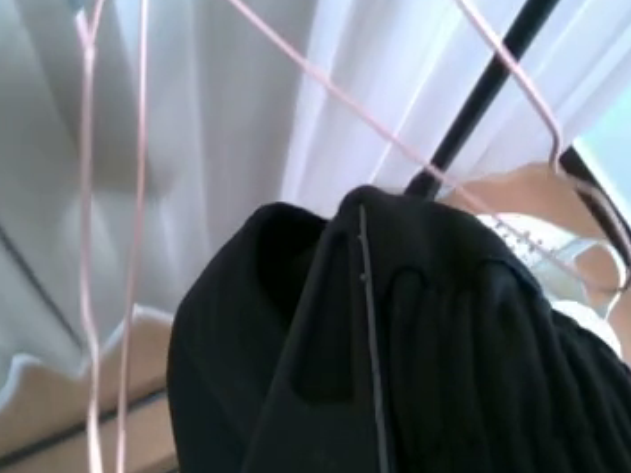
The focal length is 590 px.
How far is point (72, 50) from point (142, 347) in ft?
2.739

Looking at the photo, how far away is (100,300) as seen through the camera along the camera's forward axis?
1.127 m

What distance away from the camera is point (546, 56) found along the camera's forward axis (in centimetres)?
108.8

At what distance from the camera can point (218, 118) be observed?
848mm

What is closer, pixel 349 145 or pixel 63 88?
pixel 63 88

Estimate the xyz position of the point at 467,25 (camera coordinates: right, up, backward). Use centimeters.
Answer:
(23.3, 32.3, -88.7)

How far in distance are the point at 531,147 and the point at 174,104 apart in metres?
1.131

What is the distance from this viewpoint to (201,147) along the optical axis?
0.891m

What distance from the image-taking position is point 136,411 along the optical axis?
123.9 cm

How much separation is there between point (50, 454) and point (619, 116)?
1.567 meters

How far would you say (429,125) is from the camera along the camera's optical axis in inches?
44.36

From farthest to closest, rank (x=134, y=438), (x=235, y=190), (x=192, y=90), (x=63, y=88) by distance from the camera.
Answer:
(x=134, y=438) > (x=235, y=190) > (x=192, y=90) > (x=63, y=88)

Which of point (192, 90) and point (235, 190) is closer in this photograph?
point (192, 90)

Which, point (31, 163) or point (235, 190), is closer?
point (31, 163)

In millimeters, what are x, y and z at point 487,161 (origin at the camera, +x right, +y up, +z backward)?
(450, 197, -1513)

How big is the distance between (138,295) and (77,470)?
367 millimetres

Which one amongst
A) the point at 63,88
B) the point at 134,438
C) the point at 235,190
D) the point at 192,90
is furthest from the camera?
the point at 134,438

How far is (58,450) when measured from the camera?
3.872 feet

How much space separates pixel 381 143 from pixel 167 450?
0.769m

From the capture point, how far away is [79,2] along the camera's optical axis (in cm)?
55.6

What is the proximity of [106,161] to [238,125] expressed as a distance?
0.190m

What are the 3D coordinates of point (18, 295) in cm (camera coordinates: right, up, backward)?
(-43.9, -8.8, -88.1)

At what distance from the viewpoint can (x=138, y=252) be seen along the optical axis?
3.373 feet
